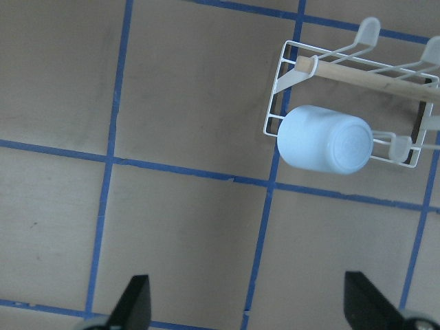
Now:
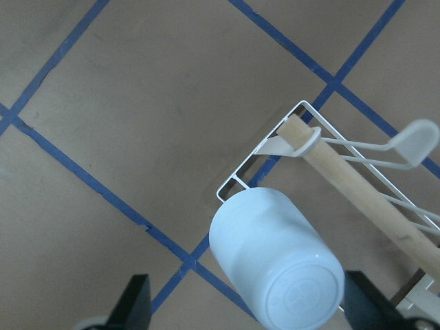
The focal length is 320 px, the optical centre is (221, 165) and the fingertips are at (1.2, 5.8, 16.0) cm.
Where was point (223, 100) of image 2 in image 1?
[235, 71]
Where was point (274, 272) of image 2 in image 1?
[330, 143]
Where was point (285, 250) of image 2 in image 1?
[329, 129]
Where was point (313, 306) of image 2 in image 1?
[360, 148]
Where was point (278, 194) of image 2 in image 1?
[306, 106]
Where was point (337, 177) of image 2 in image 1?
[338, 74]
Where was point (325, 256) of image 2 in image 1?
[353, 119]
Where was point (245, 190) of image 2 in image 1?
[284, 118]
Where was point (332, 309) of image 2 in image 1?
[370, 145]
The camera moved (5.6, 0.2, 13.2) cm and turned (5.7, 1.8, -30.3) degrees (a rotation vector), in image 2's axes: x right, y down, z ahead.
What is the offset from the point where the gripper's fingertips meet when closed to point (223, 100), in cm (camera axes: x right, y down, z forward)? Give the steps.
In image 1: (235, 71)
Lens distortion: small
Without the rotation = (235, 71) rotated by (-5.7, -1.8, 30.3) degrees = (261, 120)
Disparity in x = 261 - 223 = 38 px
Pixels from centre = 261 - 221 = 40 px
Depth = (focal length * move right - pixels from centre * move ahead) / disparity = (320 * 5.6 - 40 * 13.2) / 38 = (1792 - 528) / 38 = 1264 / 38 = 33.3 cm
Right of the camera = (x - centre x) * depth / focal length = (223 - 221) * 33.3 / 320 = 0.2 cm
Down from the camera = (y - centre y) * depth / focal length = (100 - 165) * 33.3 / 320 = -6.8 cm
From the fingertips = (right, down, depth) - fingertips = (0.2, -6.8, 33.3) - (1.2, 5.8, 16.0) = (-1.0, -12.6, 17.3) cm
Would the fingertips close on that exact spot? no
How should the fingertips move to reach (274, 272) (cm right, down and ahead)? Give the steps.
In image 1: (330, 143)
Lens distortion: small
Without the rotation = (330, 143) rotated by (-5.7, -1.8, 30.3) degrees = (308, 229)
Disparity in y = 229 - 272 = -43 px
Pixels from centre = 229 - 165 = 64 px
Depth = (focal length * move down - pixels from centre * move ahead) / disparity = (320 * 0.2 - 64 * 13.2) / (-43) = (64 - 844.8) / (-43) = -780.8 / (-43) = 18.2 cm
Right of the camera = (x - centre x) * depth / focal length = (274 - 221) * 18.2 / 320 = 3.0 cm
Down from the camera = (y - centre y) * depth / focal length = (272 - 165) * 18.2 / 320 = 6.1 cm
From the fingertips = (right, down, depth) - fingertips = (3.0, 6.1, 18.2) - (1.2, 5.8, 16.0) = (1.8, 0.3, 2.2) cm
Would the fingertips close on that exact spot? no
